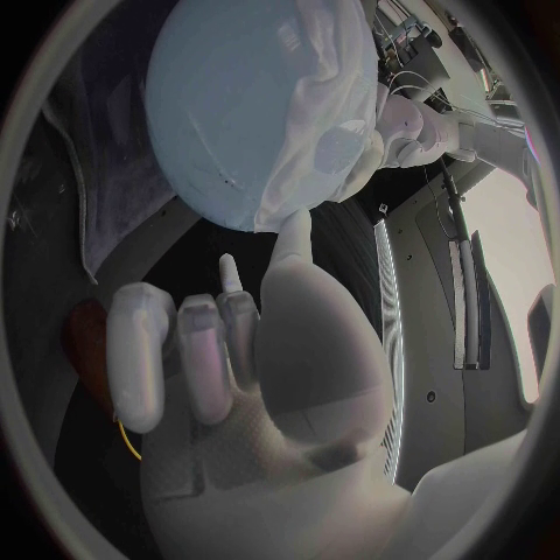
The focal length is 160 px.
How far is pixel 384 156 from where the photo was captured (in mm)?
188

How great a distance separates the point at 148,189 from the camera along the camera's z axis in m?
0.14

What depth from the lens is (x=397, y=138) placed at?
0.539ft

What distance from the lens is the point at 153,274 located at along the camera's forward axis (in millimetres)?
259

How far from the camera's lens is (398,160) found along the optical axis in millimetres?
199

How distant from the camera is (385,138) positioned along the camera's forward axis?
16.8cm
